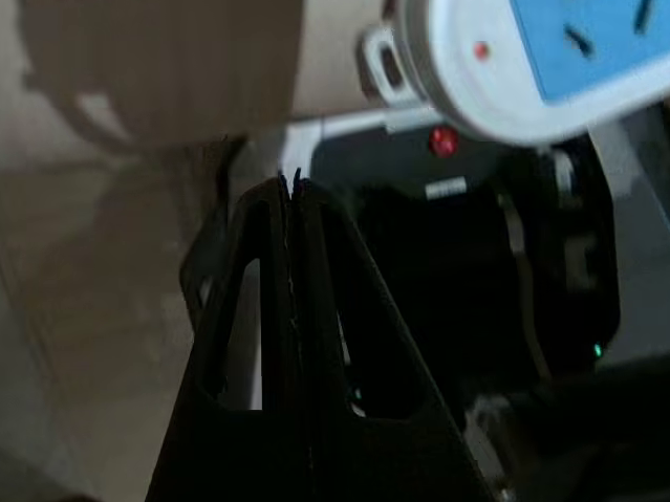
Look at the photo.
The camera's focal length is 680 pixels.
nearer the camera? the point at (93, 115) or the point at (669, 270)
the point at (93, 115)

nearer the camera? the point at (143, 202) or the point at (255, 69)
the point at (255, 69)

nearer the camera? the point at (135, 280) or the point at (380, 35)
the point at (380, 35)

How far back from the lens is the point at (363, 133)?
0.670 m

Give an estimate of the distance between the point at (255, 69) and the point at (143, 202).
0.708 m

Based on this photo, what's the distance between the point at (93, 115) and the point at (135, 280)?
0.741 m

